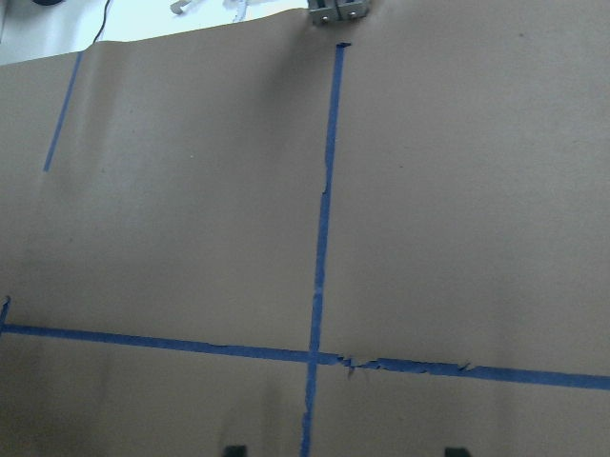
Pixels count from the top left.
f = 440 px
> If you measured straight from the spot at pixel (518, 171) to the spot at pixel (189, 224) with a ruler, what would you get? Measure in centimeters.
~33.6 centimeters
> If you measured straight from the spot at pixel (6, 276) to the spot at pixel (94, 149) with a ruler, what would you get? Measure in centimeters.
~19.4 centimeters
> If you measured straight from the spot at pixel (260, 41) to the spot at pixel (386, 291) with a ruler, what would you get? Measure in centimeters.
~34.4 centimeters
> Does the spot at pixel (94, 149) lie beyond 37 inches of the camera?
No
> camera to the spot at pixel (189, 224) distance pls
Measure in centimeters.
Approximately 48.9 centimeters.
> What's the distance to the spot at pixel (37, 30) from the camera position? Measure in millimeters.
Depth: 873 millimeters.
